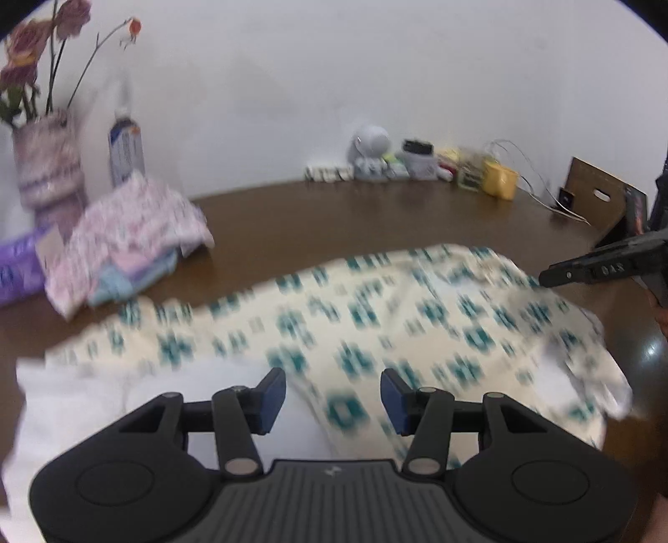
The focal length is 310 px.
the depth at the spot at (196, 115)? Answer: Close to 48 centimeters.
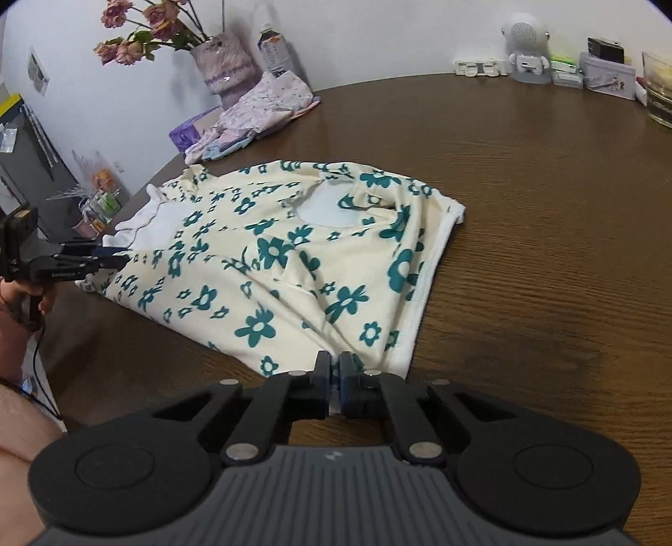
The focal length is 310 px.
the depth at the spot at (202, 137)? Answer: Close to 59 centimeters.
